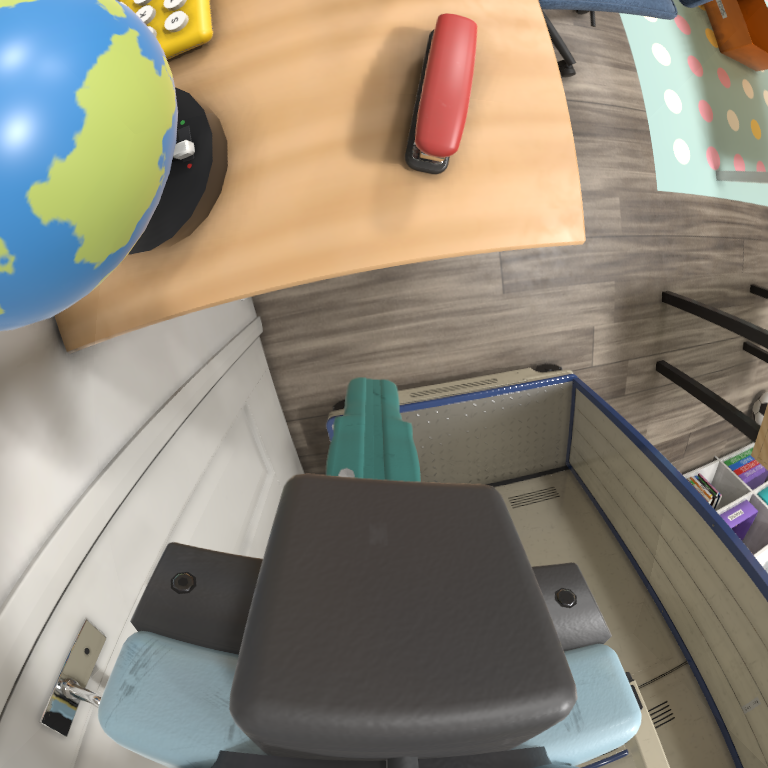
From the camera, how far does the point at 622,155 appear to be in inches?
34.11

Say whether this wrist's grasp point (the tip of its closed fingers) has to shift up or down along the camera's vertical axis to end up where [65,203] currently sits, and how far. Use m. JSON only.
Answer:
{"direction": "up", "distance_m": 0.078}

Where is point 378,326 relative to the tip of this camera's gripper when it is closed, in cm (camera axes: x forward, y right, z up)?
(92.9, -1.1, 17.7)

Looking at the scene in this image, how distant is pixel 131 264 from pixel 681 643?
3.748ft

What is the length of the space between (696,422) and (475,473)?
1.214m

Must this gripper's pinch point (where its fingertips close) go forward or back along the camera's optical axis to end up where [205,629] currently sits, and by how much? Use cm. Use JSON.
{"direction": "back", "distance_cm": 12.6}

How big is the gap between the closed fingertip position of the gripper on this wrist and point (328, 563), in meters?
0.134

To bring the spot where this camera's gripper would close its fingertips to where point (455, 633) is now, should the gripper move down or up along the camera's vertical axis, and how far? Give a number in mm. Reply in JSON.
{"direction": "down", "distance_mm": 18}

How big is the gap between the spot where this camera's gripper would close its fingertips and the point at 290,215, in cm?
21.1

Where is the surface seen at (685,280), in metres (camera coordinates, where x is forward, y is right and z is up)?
(1.039, 1.149, 0.394)

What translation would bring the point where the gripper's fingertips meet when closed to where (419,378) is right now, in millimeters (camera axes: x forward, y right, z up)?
(1003, 119, 23)

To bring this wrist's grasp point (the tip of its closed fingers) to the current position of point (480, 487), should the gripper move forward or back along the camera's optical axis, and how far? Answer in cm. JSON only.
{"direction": "back", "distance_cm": 11.8}

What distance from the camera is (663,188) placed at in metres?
0.902

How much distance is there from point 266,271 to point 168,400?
1.230 ft

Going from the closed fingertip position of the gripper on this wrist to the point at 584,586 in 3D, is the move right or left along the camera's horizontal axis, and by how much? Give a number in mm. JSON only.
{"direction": "right", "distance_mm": 44}

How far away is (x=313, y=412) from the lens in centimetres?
121.0

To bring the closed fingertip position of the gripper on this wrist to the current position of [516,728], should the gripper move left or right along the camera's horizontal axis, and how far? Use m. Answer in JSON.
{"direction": "right", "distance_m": 0.017}

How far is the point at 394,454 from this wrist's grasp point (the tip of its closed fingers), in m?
0.061

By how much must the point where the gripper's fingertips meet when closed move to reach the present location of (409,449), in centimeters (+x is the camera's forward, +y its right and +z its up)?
(-5.4, 1.4, -1.5)

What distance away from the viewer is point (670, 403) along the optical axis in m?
1.259
